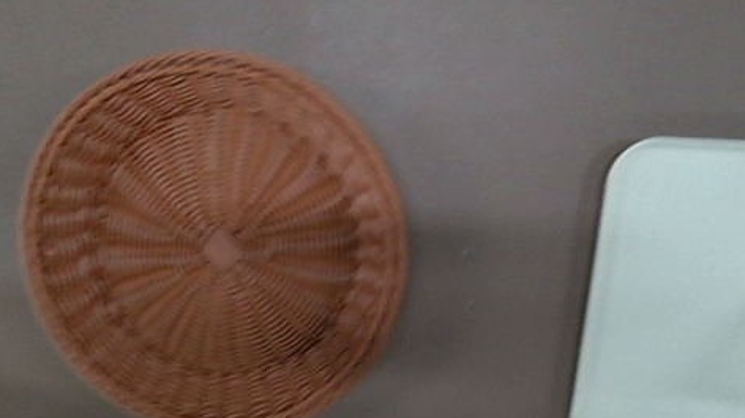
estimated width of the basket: 29.0 cm.
